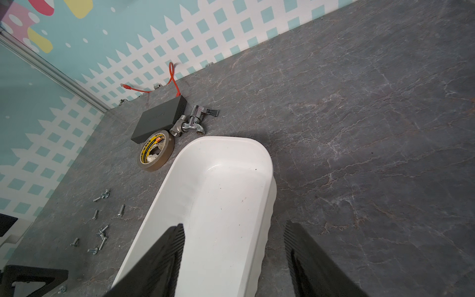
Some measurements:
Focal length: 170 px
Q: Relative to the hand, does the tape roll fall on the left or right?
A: left
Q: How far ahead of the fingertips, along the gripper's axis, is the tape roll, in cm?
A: 31.0 cm
